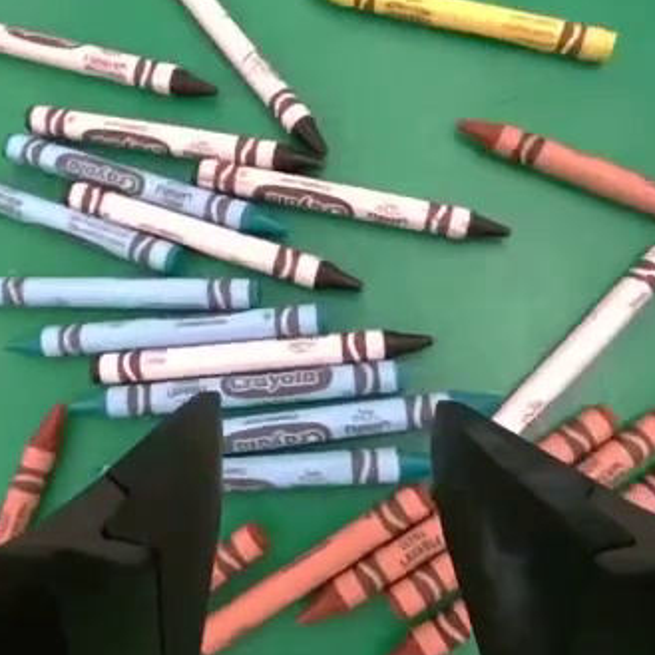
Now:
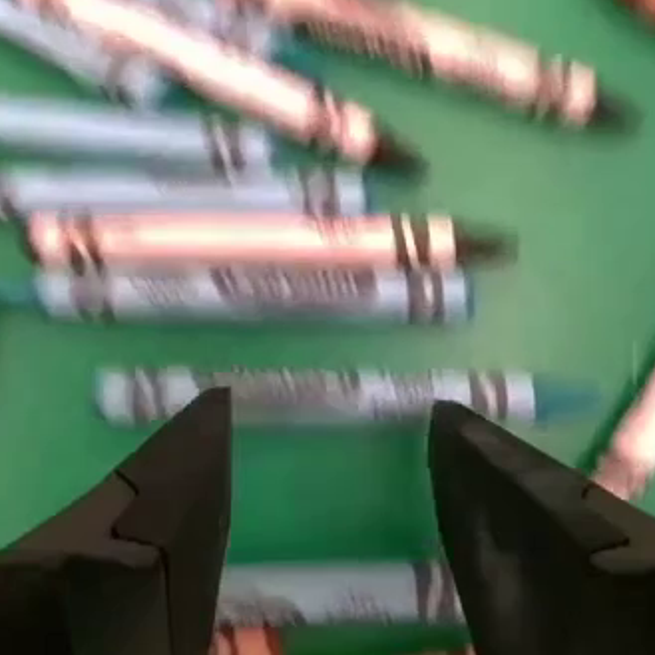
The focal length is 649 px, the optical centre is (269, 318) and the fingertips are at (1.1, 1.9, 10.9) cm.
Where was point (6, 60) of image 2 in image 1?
[68, 249]
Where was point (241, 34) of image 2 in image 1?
[222, 214]
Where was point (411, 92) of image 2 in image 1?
[345, 235]
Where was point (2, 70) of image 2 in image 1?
[66, 256]
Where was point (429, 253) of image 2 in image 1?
[366, 352]
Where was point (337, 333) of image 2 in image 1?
[311, 409]
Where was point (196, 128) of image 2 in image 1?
[198, 282]
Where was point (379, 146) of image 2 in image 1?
[324, 279]
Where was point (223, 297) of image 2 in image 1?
[227, 394]
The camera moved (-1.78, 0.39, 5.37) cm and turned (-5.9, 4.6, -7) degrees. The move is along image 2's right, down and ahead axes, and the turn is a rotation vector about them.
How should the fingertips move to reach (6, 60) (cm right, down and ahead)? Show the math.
Match in image 1: (68, 249)
Lens distortion: small
Without the rotation = (68, 249) rotated by (5.9, -4.6, 7) degrees = (20, 149)
Parallax in y = 149 - 60 = 89 px
Pixels from centre = 149 - 318 = -169 px
Depth = (focal length * move down - pixels from centre * move ahead) / parallax = (649 * 0.39 - (-169) * 5.37) / 89 = (253.11 - (-907.53)) / 89 = 1160.64 / 89 = 13.0 cm
Right of the camera = (x - centre x) * depth / focal length = (6 - 269) * 13.0 / 649 = -5.3 cm
Down from the camera = (y - centre y) * depth / focal length = (60 - 318) * 13.0 / 649 = -5.2 cm
From the fingertips = (right, down, depth) - fingertips = (-5.3, -5.2, 13.0) - (1.1, 1.9, 10.9) = (-6.4, -7.1, 2.1) cm
Between the fingers? no
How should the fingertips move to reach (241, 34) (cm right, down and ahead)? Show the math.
Match in image 1: (222, 214)
Lens distortion: small
Without the rotation = (222, 214) rotated by (5.9, -4.6, 7) degrees = (185, 135)
Parallax in y = 135 - 34 = 101 px
Pixels from centre = 135 - 318 = -183 px
Depth = (focal length * move down - pixels from centre * move ahead) / parallax = (649 * 0.39 - (-183) * 5.37) / 101 = (253.11 - (-982.71)) / 101 = 1235.82 / 101 = 12.2 cm
Right of the camera = (x - centre x) * depth / focal length = (241 - 269) * 12.2 / 649 = -0.5 cm
Down from the camera = (y - centre y) * depth / focal length = (34 - 318) * 12.2 / 649 = -5.3 cm
From the fingertips = (right, down, depth) - fingertips = (-0.5, -5.3, 12.2) - (1.1, 1.9, 10.9) = (-1.6, -7.2, 1.3) cm
Between the fingers? no
